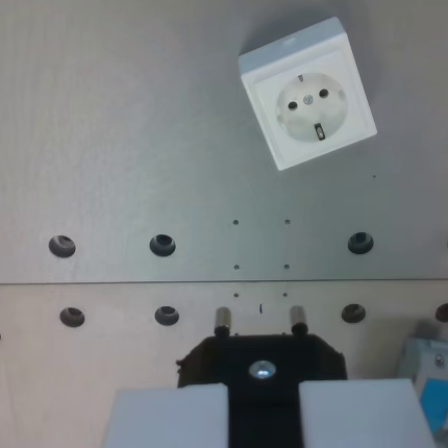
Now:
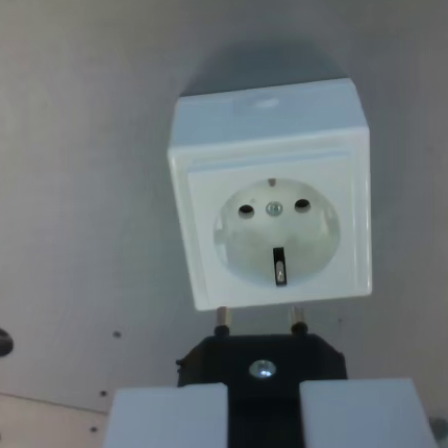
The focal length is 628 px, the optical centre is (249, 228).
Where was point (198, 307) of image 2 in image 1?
[279, 168]
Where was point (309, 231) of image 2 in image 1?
[332, 108]
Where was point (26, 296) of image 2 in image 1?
[176, 208]
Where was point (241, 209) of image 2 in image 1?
[289, 105]
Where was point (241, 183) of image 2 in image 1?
[284, 82]
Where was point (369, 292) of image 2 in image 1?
[376, 132]
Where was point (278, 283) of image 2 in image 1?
[320, 139]
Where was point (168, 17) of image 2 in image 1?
[222, 10]
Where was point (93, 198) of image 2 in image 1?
[203, 132]
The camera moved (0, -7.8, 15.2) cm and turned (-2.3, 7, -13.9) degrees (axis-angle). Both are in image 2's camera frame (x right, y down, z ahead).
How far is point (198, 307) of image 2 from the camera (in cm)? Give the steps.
In image 1: (279, 168)
Lens distortion: small
Without the rotation = (279, 168) rotated by (2.3, -7, 13.9) degrees = (220, 142)
Parallax in y = 142 - 307 = -165 px
Pixels from centre = 142 - 228 = -86 px
Depth = (focal length * move down - pixels from centre * move ahead) / parallax = (628 * (-7.8) - (-86) * 15.2) / (-165) = (-4898.4 - (-1307.2)) / (-165) = -3591.2 / (-165) = 21.8 cm
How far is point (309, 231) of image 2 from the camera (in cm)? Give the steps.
In image 1: (332, 108)
Lens distortion: small
Without the rotation = (332, 108) rotated by (2.3, -7, 13.9) degrees = (285, 98)
Parallax in y = 98 - 231 = -133 px
Pixels from centre = 98 - 228 = -130 px
Depth = (focal length * move down - pixels from centre * move ahead) / parallax = (628 * (-7.8) - (-130) * 15.2) / (-133) = (-4898.4 - (-1976)) / (-133) = -2922.4 / (-133) = 22.0 cm
